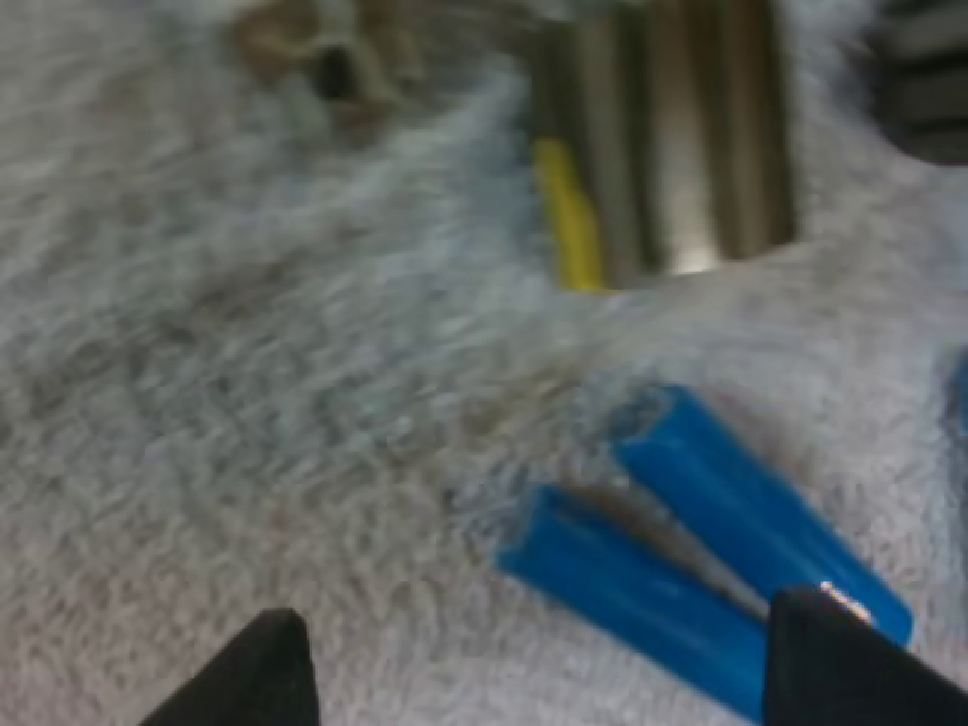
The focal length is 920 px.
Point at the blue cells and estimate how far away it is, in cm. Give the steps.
Location: (741, 501)
Edge pixels: (735, 571), (802, 499)
Size in the image = sqrt((802 - 735)^2 + (571 - 499)^2) = 98 px
True size ≈ 1.9 cm
Distance = focal length * true size / size in the image = 920 * 1.9 / 98 = 17.8 cm
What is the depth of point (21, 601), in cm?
17.9
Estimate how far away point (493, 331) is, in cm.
17.2
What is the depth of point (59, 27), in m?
0.16
